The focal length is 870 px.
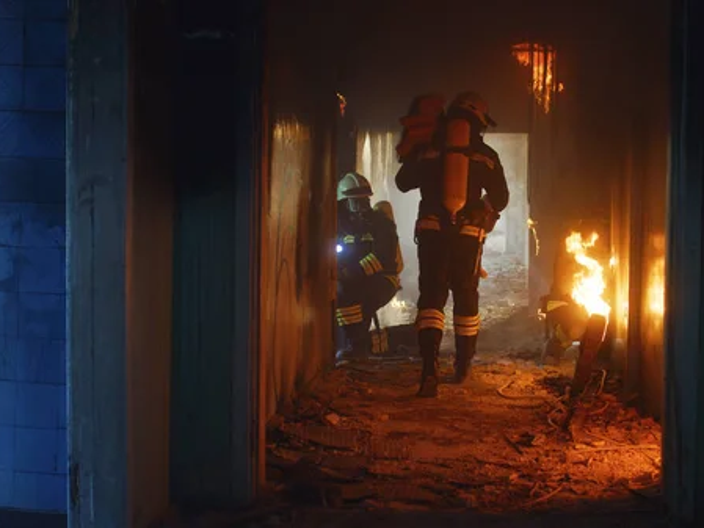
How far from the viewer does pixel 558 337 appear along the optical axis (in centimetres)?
830

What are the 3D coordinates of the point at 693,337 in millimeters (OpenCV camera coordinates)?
(1501, 324, 3769)

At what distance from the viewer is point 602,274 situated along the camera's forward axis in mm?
7559

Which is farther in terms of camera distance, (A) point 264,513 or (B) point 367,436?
(B) point 367,436

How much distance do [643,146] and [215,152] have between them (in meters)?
3.59

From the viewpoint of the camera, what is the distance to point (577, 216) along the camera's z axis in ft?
26.2

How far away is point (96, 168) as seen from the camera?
3.56m

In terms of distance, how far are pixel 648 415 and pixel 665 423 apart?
7.69 feet

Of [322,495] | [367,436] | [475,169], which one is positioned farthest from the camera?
[475,169]

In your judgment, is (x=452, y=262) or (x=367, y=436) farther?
(x=452, y=262)

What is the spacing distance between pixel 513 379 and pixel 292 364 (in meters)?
2.26

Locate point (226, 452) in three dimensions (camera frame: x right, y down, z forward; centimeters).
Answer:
(-59, 88, 413)

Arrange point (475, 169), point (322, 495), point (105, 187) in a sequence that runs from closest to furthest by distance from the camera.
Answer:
point (105, 187)
point (322, 495)
point (475, 169)

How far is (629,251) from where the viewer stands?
21.3 ft

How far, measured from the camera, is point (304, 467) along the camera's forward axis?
4.88 metres

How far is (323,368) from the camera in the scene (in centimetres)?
802

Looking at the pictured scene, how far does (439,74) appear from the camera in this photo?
11.5 meters

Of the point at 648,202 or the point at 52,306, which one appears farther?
the point at 648,202

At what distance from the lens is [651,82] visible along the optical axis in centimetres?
617

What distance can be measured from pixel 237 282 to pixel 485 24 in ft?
24.3

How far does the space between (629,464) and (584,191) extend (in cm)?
349

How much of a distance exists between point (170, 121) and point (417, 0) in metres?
6.52

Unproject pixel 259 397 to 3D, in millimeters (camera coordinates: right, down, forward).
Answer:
(-443, 640, 4211)
